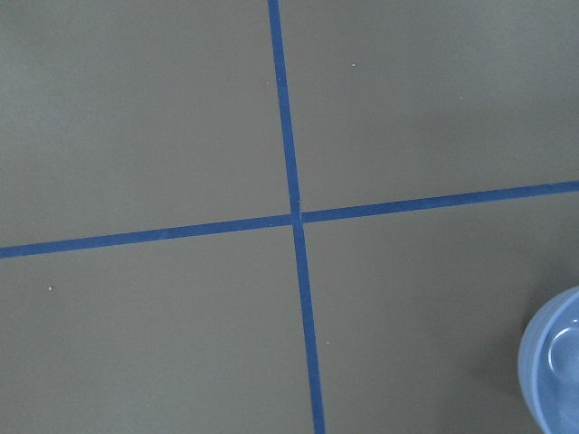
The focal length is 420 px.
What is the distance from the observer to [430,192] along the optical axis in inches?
15.23

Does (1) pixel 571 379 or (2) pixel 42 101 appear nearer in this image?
(1) pixel 571 379

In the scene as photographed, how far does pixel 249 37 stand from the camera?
1.315 feet

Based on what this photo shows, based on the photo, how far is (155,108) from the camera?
398mm

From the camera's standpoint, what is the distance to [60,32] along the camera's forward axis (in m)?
0.406

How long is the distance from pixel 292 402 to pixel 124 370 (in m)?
0.156

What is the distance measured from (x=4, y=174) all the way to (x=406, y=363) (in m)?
0.414

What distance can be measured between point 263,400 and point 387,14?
1.235 feet

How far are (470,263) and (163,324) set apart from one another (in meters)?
0.286

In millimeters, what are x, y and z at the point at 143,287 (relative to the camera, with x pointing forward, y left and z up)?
(387, 135, -64)

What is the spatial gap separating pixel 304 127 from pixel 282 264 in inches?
5.12

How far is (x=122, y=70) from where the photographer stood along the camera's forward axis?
40.2 centimetres

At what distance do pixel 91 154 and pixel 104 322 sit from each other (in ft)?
0.518

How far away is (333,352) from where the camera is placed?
0.379 metres

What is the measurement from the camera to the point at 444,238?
0.384 meters

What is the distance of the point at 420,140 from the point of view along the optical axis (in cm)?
39.0

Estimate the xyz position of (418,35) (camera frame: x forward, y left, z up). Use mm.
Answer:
(397, -122, 173)

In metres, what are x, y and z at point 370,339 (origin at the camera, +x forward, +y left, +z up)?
(0.379, -0.073, -0.109)

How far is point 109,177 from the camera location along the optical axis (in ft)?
1.295
